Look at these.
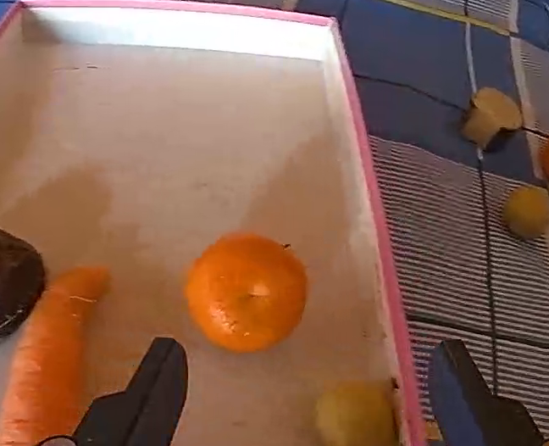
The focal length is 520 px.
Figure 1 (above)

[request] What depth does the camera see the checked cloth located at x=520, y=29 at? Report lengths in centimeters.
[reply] About 36.7 cm from the camera.
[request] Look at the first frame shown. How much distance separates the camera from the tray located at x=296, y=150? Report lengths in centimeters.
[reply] The camera is 25.2 cm from the tray located at x=296, y=150.
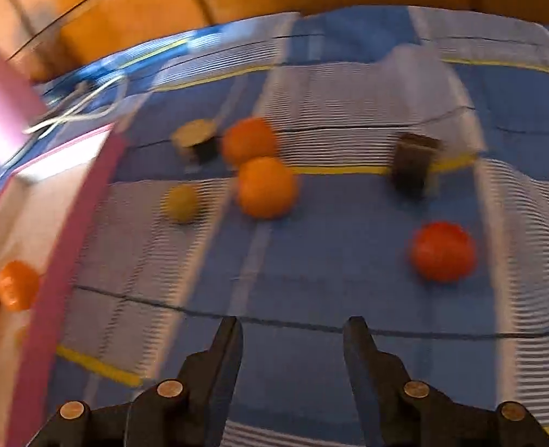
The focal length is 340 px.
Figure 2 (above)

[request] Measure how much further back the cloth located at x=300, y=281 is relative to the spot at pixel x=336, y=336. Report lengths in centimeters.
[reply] 2.5 cm farther.
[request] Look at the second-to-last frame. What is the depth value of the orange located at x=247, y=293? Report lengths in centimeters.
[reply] I'd estimate 16.7 cm.
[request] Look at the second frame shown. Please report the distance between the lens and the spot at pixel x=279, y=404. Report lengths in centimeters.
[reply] 13.2 cm, roughly.
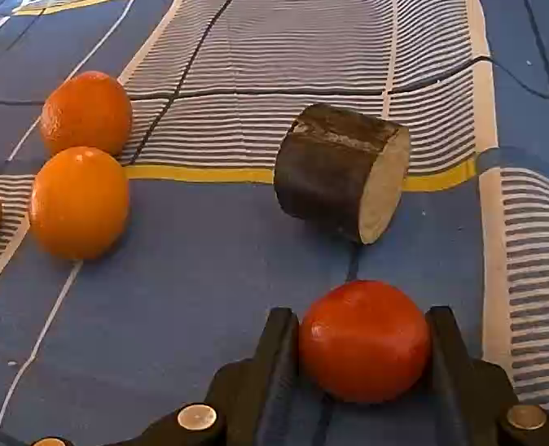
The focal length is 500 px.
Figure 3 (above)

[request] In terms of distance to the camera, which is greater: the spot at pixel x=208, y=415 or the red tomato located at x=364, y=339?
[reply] That would be the red tomato located at x=364, y=339.
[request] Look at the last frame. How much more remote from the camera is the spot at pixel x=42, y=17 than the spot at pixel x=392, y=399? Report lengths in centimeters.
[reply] Looks like 21.4 cm.
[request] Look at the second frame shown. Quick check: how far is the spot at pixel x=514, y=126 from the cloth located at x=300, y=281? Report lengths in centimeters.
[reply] Roughly 19.9 cm.
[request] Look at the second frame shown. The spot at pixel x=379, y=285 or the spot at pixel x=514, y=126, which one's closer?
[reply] The spot at pixel x=379, y=285, by the look of it.
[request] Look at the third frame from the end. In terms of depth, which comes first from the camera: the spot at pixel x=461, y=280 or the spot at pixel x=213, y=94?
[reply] Pretty sure it's the spot at pixel x=461, y=280.
